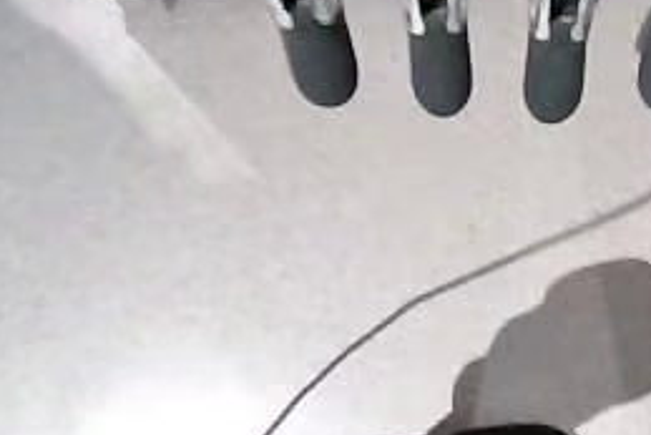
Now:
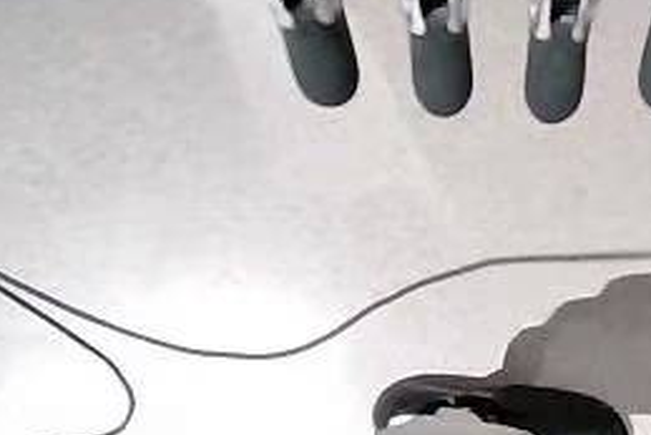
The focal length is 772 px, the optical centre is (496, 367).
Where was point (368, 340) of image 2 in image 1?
[301, 433]
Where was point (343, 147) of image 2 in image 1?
[224, 243]
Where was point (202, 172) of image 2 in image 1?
[86, 307]
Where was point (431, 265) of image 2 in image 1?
[343, 338]
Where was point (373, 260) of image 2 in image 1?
[284, 349]
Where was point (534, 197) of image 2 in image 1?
[427, 244]
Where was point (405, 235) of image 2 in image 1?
[310, 315]
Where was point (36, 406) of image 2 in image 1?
out of view
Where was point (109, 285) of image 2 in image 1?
out of view
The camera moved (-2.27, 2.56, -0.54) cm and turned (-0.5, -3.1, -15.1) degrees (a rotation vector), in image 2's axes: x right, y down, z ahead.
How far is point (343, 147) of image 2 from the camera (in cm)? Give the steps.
Same point in image 1: (224, 243)
Lens distortion: small
With the camera's turn undone = (224, 243) rotated by (0.5, 3.1, 15.1) degrees = (311, 178)
Shift in x = 311 - 343 = -32 px
Pixels from centre = 311 - 496 = -185 px
Depth = (focal length * move right - pixels from centre * move ahead) / shift = (772 * (-2.27) - (-185) * (-0.54)) / (-32) = (-1752.44 - 99.9) / (-32) = -1852.34 / (-32) = 57.9 cm
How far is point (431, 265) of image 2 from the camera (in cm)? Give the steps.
Same point in image 1: (343, 338)
Lens distortion: small
With the camera's turn undone = (343, 338) rotated by (0.5, 3.1, 15.1) degrees = (399, 299)
Shift in y = 299 - 265 = 34 px
Pixels from centre = 299 - 367 = -68 px
Depth = (focal length * move down - pixels from centre * move ahead) / shift = (772 * 2.56 - (-68) * (-0.54)) / 34 = (1976.32 - 36.72) / 34 = 1939.6 / 34 = 57.0 cm
